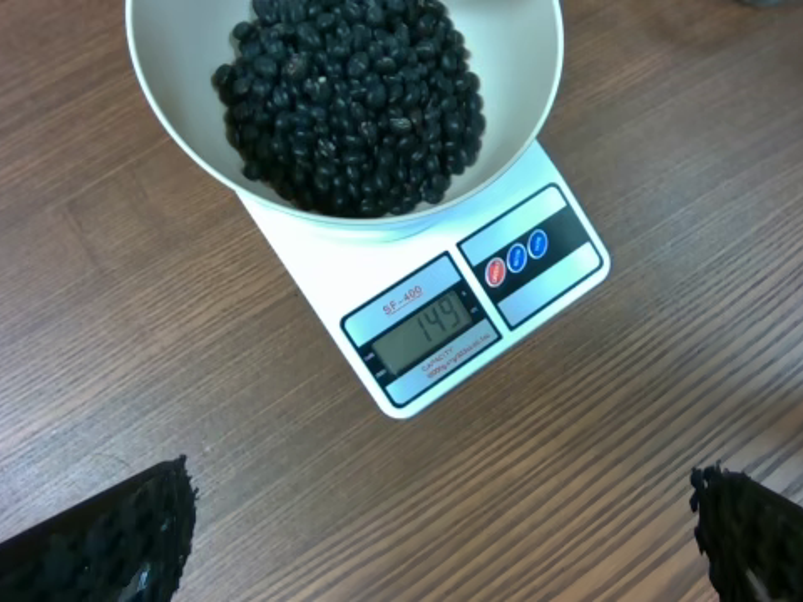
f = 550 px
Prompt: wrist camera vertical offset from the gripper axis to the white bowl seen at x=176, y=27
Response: Up 7.6 centimetres

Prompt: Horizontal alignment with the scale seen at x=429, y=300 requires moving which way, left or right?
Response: Left

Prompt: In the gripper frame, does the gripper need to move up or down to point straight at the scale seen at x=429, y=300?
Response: Down

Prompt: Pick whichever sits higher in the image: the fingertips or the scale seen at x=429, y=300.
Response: The scale seen at x=429, y=300

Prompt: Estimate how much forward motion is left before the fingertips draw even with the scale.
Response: 18.4 centimetres

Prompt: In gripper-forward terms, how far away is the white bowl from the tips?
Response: 17.9 centimetres

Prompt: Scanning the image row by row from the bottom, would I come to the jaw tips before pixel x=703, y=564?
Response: No

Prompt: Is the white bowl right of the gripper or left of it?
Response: Left

